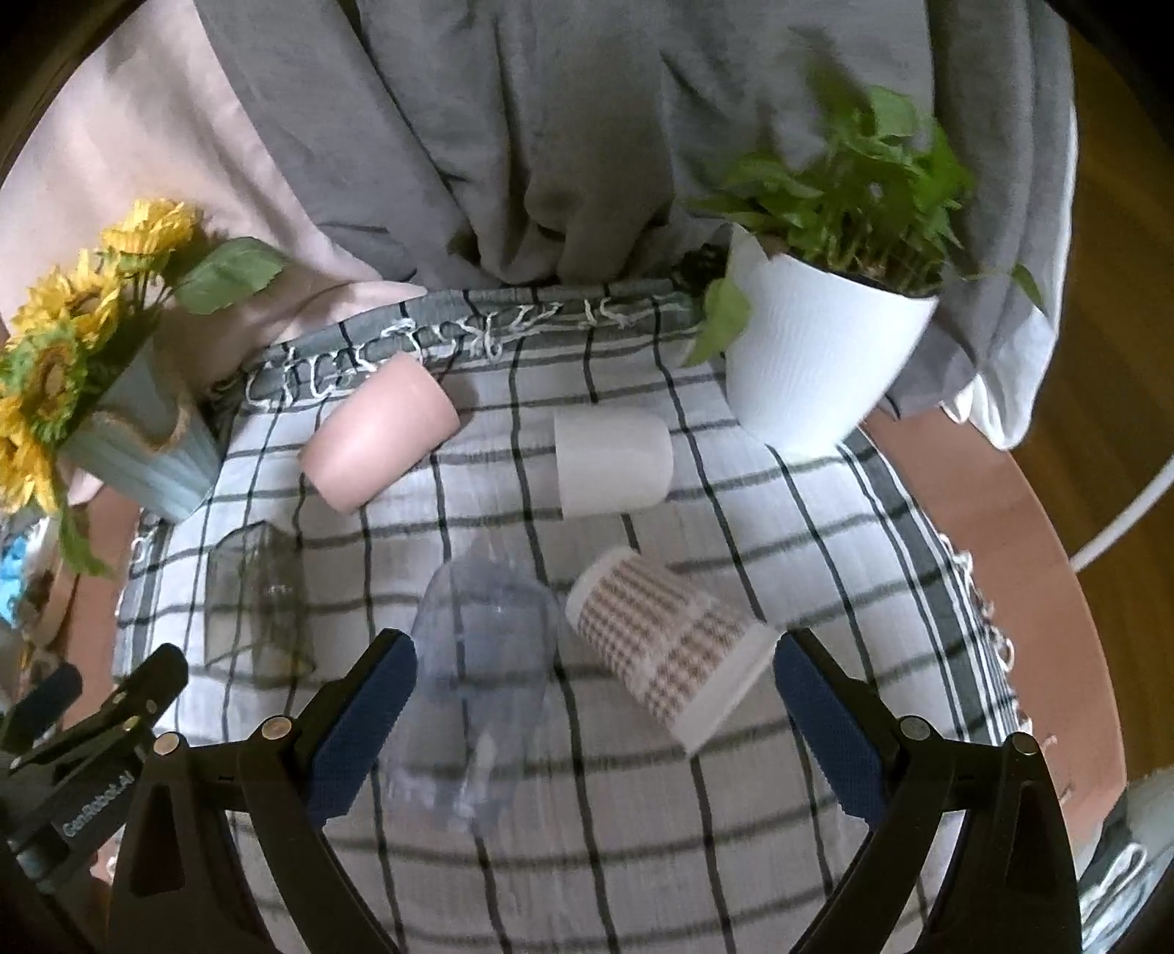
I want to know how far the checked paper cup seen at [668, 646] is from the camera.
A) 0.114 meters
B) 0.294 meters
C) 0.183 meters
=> C
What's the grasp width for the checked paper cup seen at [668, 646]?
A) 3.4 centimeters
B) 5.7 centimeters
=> B
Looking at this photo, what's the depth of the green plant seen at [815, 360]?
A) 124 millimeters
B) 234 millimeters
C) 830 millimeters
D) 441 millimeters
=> B
